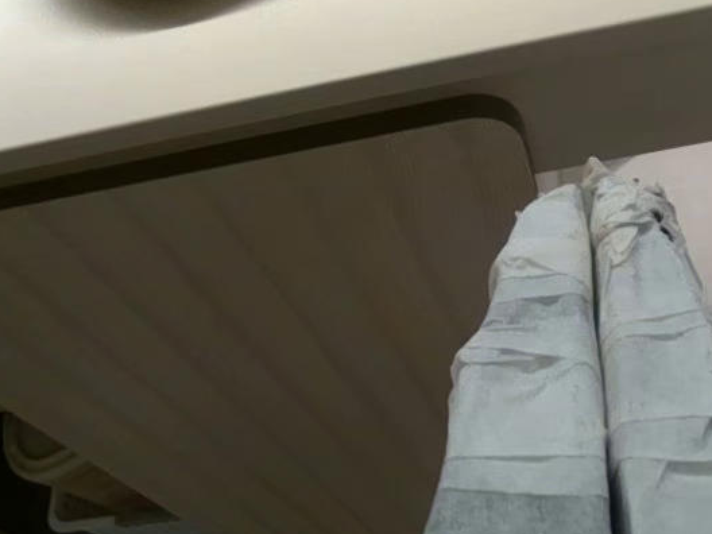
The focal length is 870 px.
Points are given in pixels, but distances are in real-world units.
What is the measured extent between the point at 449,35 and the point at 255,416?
0.371m

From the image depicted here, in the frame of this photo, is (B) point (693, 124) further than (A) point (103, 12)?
No

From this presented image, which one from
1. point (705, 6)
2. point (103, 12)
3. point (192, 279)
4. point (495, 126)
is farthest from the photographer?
point (192, 279)

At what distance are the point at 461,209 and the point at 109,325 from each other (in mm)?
233

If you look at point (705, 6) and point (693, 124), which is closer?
point (705, 6)

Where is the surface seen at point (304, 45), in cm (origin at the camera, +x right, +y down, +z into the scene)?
(-2.2, -10.1, 40.3)

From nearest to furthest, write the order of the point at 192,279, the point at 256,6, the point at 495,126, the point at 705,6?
the point at 705,6 < the point at 495,126 < the point at 256,6 < the point at 192,279

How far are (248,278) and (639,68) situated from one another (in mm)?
248

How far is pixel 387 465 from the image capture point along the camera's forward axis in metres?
0.749

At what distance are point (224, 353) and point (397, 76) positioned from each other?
26.4cm

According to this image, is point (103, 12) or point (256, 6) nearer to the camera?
point (256, 6)

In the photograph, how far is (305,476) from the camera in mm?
771

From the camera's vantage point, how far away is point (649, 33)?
0.353 metres

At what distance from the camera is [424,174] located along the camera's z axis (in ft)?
1.401

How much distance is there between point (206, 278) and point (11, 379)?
0.616 feet

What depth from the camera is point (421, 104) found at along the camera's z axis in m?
0.402

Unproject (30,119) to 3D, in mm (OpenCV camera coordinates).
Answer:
(-148, -69, 433)

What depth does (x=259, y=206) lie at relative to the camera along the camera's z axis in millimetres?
453

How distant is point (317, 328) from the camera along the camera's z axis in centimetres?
55.3

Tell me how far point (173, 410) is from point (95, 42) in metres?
0.290

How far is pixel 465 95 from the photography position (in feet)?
1.312

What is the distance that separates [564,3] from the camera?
0.367 meters

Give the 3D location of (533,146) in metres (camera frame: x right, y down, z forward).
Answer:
(0.089, -0.061, 0.426)
